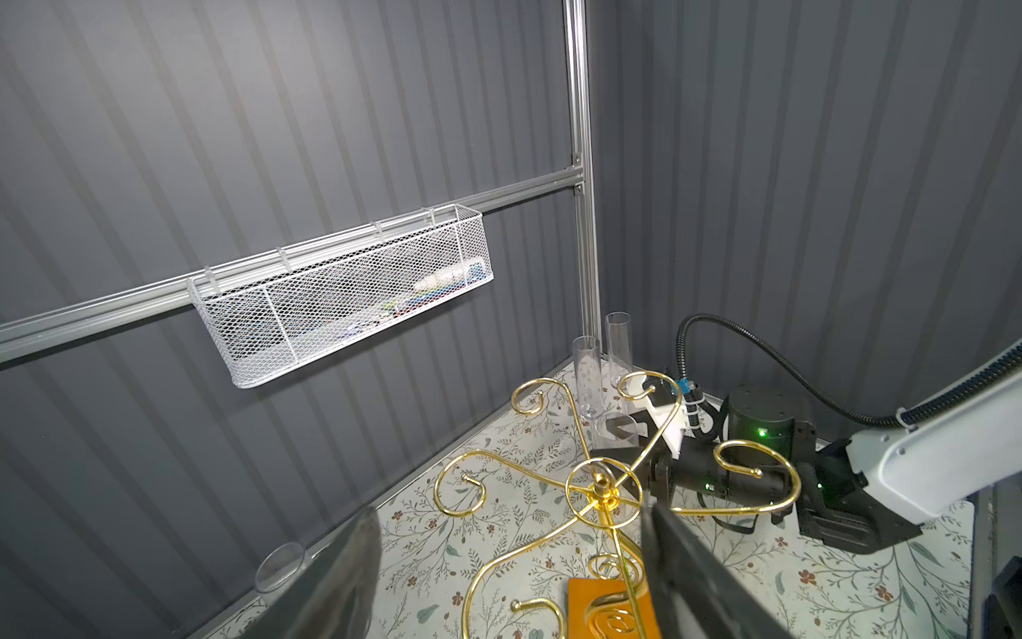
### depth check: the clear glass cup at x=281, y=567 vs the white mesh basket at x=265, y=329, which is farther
The white mesh basket.

